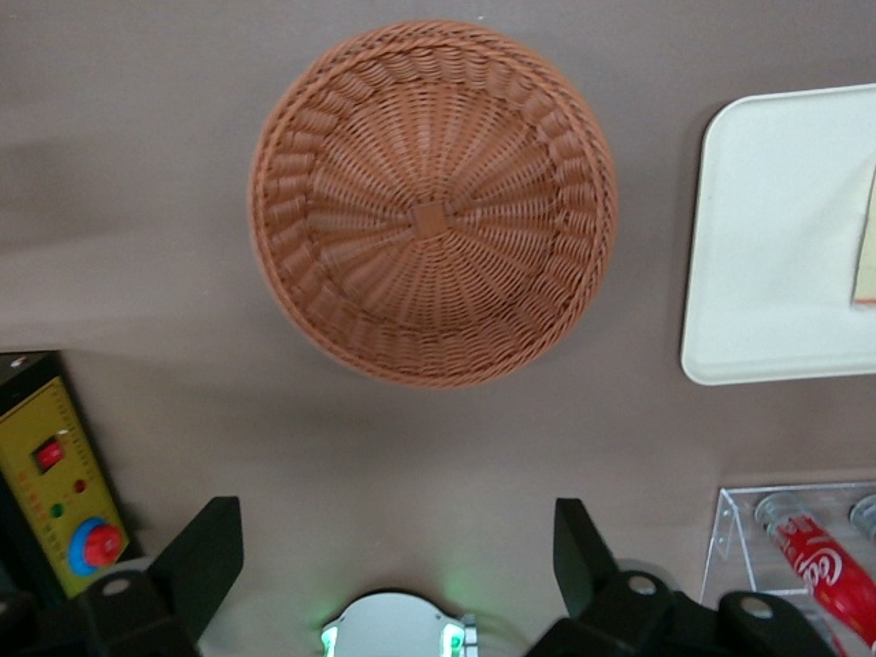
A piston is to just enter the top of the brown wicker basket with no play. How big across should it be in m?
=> 0.272
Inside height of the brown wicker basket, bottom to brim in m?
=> 0.046
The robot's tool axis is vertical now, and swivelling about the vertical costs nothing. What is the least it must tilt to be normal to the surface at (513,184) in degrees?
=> 4
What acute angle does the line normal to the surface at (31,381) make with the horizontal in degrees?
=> 1
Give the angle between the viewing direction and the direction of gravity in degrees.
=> 24
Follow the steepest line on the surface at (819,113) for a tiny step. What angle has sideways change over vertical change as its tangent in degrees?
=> 90
